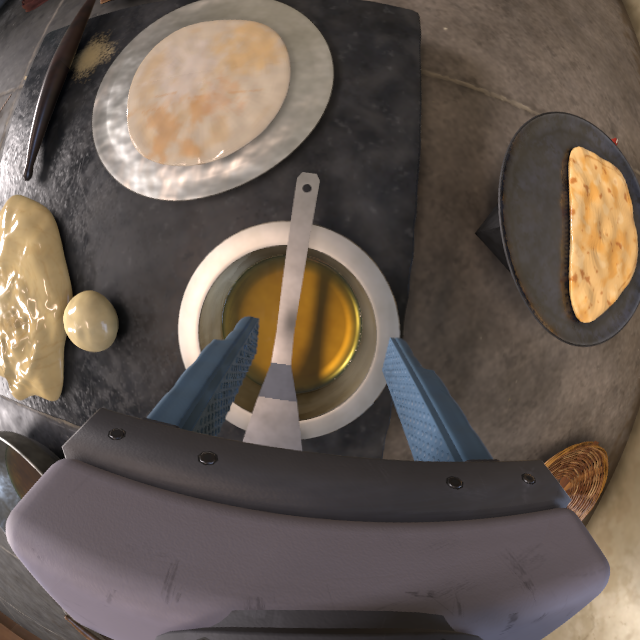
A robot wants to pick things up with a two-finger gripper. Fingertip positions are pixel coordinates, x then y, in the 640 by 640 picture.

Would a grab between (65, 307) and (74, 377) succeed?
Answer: No

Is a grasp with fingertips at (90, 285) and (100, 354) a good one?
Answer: Yes

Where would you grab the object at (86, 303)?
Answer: [[88, 282], [104, 357]]

